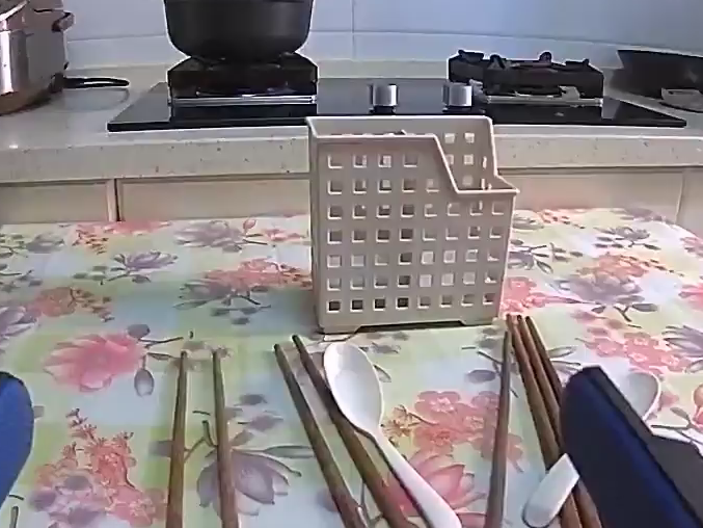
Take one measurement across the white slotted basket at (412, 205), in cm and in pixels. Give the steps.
Real span ≈ 14.5 cm
Edge pixels: (311, 225), (511, 220)
Span in pixels = sqrt((511 - 311)^2 + (225 - 220)^2) = 200 px
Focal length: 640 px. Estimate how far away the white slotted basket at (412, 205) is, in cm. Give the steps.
Distance from the camera = focal length * real span / span in pixels = 640 * 14.5 / 200 = 46.4 cm
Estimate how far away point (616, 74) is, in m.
1.290
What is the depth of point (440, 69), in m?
1.255
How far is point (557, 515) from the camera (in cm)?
27.6
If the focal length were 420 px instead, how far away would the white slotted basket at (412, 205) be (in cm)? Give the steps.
Distance from the camera = focal length * real span / span in pixels = 420 * 14.5 / 200 = 30.4 cm
